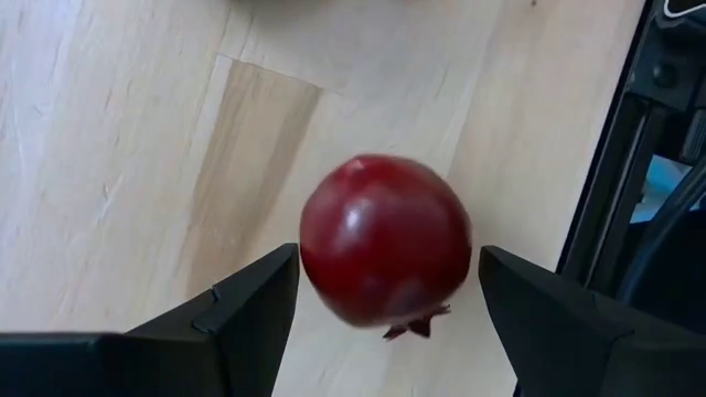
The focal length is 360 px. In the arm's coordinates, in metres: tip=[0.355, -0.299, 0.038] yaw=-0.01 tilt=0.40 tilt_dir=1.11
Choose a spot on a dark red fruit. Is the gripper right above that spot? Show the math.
Dark red fruit: pixel (385, 239)
Where the gripper would land: (388, 263)
Gap right in the image: about -0.005 m
Gap up in the image: about 0.009 m
Image right, in the arm's axes = (cos(yaw), sin(yaw)) = (cos(-0.01), sin(-0.01)) = (1.000, -0.010)
Image up, in the arm's axes = (-sin(yaw), cos(yaw)) = (0.010, 1.000)
Move = gap right * image right + gap up * image up = -0.005 * (1.000, -0.010) + 0.009 * (0.010, 1.000) = (-0.005, 0.009) m
Target = tip + move = (0.355, -0.299) + (-0.005, 0.009) = (0.350, -0.290) m
Distance to move = sqrt((-0.005)^2 + 0.009^2) = 0.010 m
Lined up (within 0.02 m)? 0.010 < 0.02, so yes
